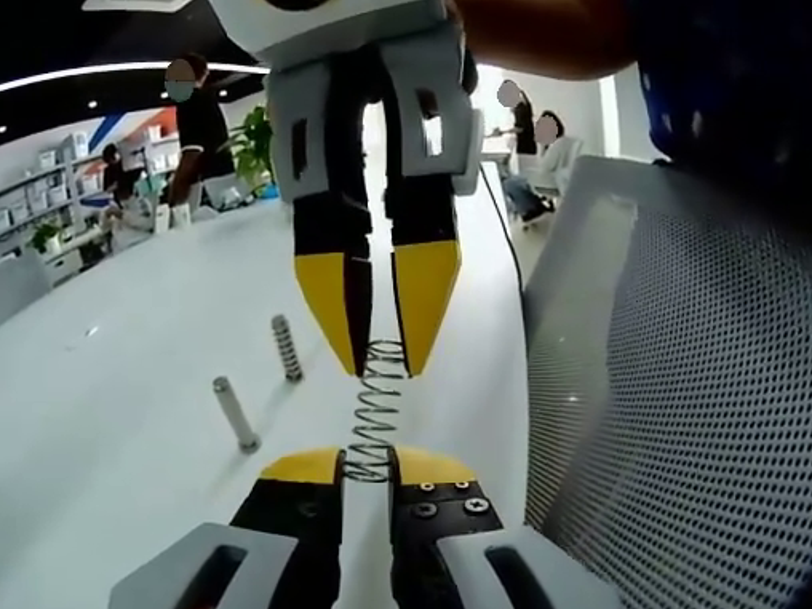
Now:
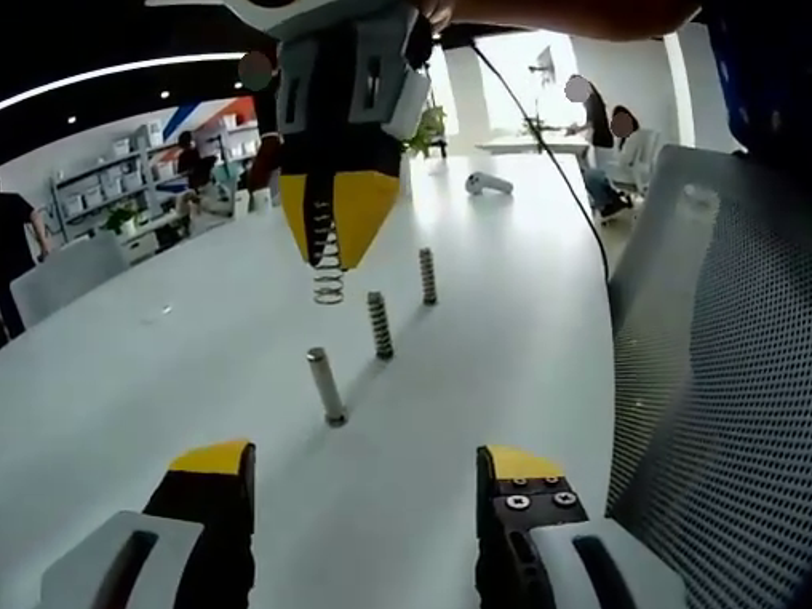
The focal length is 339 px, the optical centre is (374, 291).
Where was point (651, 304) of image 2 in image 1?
[565, 311]
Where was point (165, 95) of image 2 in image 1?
[93, 104]
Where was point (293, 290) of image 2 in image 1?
[206, 311]
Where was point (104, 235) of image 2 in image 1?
[30, 253]
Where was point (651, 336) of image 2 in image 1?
[565, 343]
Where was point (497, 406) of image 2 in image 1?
[408, 423]
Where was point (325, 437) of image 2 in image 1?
[240, 462]
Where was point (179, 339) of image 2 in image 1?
[101, 366]
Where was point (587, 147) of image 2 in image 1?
[509, 155]
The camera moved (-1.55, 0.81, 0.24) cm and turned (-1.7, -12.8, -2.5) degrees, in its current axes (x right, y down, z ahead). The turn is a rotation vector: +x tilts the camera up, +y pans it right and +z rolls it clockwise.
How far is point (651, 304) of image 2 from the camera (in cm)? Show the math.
In image 1: (565, 311)
Lens distortion: too large to triangulate
Depth ≈ 21.8 cm
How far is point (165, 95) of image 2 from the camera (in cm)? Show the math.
In image 1: (93, 104)
Lens distortion: too large to triangulate
Depth ≈ 341.5 cm
